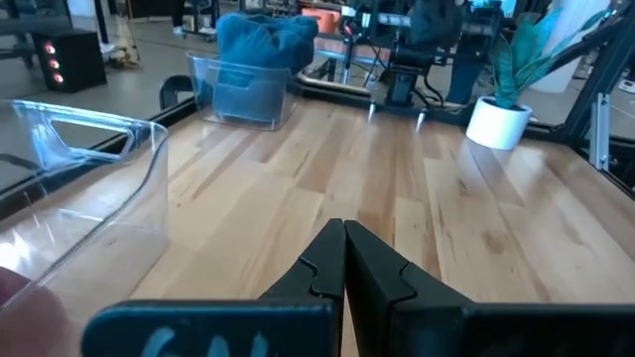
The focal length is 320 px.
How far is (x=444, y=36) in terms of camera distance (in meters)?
0.459

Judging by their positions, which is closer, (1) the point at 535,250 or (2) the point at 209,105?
(1) the point at 535,250

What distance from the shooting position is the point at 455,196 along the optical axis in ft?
1.400

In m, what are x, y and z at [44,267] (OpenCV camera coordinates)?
(-0.234, 0.073, 0.270)

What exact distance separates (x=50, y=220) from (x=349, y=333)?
30.7cm

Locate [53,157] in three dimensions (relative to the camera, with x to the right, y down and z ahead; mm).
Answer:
(-271, -25, 322)

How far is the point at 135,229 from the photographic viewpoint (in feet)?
1.030

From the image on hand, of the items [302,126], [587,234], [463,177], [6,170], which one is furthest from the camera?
[302,126]

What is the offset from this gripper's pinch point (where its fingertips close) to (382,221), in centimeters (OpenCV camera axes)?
(6.1, 2.7, 25.7)

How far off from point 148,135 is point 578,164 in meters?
0.681

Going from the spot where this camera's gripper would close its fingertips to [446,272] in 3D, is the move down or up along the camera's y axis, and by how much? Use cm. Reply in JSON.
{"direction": "down", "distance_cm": 6.9}

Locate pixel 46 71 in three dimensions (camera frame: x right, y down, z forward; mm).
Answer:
(-2396, -959, 2778)

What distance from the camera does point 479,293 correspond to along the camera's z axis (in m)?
0.295

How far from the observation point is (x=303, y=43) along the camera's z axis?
1.874ft

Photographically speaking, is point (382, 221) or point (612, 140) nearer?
point (382, 221)

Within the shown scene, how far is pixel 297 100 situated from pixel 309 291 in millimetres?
642

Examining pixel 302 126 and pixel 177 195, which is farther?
pixel 302 126

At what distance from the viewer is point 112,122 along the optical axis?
27.9 centimetres

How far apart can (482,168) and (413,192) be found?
166mm

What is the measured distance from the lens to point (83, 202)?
0.340 metres

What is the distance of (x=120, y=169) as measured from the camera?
395 millimetres

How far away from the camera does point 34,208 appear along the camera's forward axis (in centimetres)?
32.1

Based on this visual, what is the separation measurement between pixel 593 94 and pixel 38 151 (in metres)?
0.840

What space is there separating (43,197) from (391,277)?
0.406 meters

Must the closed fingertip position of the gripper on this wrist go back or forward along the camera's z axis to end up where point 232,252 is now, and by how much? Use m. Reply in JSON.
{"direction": "forward", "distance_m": 0.197}

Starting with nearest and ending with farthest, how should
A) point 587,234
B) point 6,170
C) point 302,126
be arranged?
point 6,170 → point 587,234 → point 302,126

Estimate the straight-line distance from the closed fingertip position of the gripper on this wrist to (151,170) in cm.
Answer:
19.1
